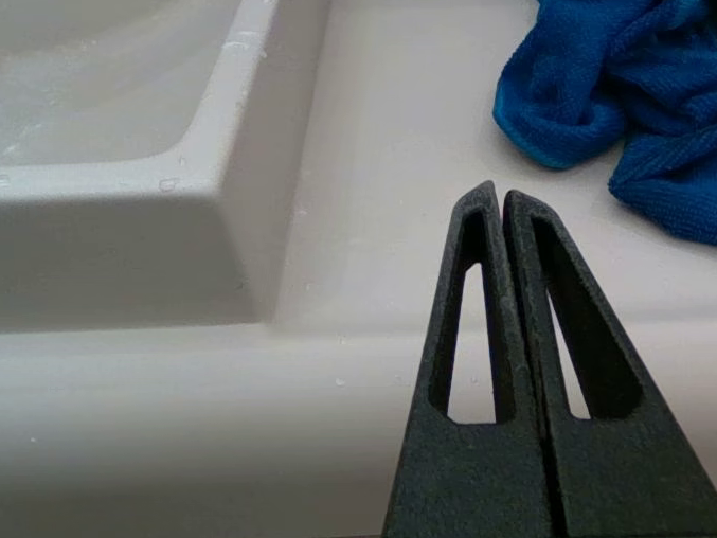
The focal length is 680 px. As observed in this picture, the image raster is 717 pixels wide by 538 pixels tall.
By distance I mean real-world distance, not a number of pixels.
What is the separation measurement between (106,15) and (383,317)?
1.188 ft

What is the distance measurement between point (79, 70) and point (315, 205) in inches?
11.73

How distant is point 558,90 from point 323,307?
127mm

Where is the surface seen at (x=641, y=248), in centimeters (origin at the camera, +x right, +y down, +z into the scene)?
(10.0, -0.7, 22.9)

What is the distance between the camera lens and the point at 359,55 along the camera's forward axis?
35.1 cm

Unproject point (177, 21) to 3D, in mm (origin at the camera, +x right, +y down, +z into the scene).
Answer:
(-118, -165, 466)

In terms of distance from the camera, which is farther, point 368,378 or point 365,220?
point 365,220

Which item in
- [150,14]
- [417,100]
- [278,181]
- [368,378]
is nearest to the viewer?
[368,378]

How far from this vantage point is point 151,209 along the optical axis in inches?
7.75

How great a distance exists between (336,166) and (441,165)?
0.044 metres

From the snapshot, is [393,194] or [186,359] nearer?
[186,359]

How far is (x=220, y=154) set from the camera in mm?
208

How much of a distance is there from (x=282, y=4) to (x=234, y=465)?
19.1 cm

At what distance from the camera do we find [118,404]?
0.693ft

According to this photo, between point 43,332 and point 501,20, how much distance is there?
10.83 inches

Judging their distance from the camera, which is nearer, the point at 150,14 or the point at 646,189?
the point at 646,189

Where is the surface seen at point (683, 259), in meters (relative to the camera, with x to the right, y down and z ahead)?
(0.112, -0.003, 0.222)

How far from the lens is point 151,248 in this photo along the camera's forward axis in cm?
20.6

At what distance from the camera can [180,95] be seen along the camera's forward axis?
1.322 feet

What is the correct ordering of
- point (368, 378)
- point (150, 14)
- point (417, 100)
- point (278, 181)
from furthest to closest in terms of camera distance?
1. point (150, 14)
2. point (417, 100)
3. point (278, 181)
4. point (368, 378)

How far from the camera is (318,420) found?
0.203m

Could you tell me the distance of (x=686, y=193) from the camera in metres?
0.224

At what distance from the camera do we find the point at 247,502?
0.712 feet
